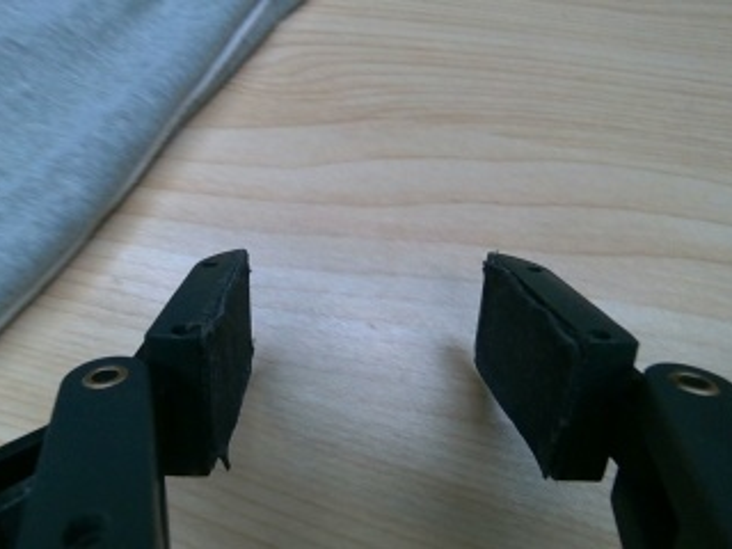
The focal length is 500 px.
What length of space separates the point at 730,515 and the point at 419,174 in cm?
10.6

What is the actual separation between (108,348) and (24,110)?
0.261 ft

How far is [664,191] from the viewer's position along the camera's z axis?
0.14 metres

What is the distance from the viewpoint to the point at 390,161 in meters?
0.14

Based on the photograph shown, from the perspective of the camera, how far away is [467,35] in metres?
0.17

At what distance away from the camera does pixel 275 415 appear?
0.343ft

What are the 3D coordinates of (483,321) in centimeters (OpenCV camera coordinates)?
(2.2, 0.9, 9.6)

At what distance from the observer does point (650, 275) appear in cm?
12.8

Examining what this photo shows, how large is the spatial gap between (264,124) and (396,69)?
0.159ft

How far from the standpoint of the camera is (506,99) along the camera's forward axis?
15.8 cm

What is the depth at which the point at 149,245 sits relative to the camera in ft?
0.41

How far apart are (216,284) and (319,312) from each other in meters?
0.04

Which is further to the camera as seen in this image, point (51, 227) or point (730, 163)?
point (730, 163)

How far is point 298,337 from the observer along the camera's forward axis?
11.4 cm

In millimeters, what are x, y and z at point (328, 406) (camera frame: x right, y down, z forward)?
(-8, 28, 107)

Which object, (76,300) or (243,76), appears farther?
(243,76)

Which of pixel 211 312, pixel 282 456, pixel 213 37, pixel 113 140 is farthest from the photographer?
pixel 213 37

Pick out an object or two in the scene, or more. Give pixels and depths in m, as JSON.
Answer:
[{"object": "hem", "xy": [131, 177], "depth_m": 0.134}]
